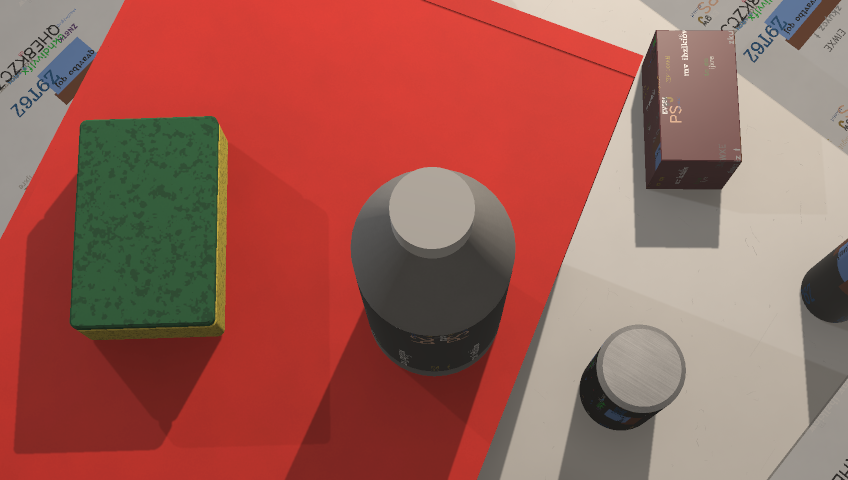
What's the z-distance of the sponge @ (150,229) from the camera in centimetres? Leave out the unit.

55.9

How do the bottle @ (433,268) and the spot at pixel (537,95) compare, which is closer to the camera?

bottle @ (433,268)

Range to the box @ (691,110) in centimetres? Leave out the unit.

98.1

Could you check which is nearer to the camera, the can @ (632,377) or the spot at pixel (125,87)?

spot at pixel (125,87)

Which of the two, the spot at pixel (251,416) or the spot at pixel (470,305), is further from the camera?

spot at pixel (251,416)

